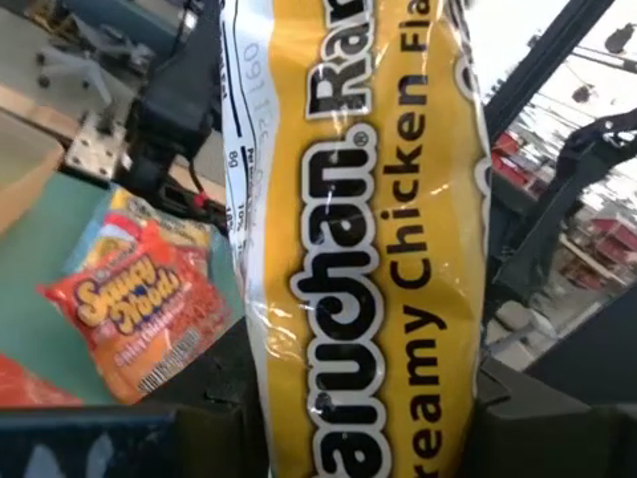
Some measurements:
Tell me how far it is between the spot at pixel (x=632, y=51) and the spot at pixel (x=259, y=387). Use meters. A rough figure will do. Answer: 4.25
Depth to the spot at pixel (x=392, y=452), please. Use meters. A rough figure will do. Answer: 0.06
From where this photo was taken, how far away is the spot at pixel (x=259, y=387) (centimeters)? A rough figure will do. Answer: 6
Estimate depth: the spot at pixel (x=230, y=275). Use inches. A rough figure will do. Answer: 20
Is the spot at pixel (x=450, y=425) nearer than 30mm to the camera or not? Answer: No
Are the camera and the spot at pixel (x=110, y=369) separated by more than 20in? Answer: No
